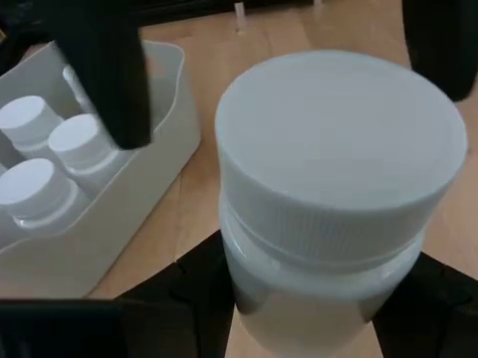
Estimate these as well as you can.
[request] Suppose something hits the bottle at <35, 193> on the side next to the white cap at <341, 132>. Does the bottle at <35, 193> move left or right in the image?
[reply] left
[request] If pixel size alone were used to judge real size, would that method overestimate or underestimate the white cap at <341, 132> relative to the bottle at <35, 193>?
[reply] overestimate
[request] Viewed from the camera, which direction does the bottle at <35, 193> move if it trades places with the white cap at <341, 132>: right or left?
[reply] right
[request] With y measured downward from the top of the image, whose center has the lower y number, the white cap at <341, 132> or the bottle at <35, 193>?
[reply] the white cap
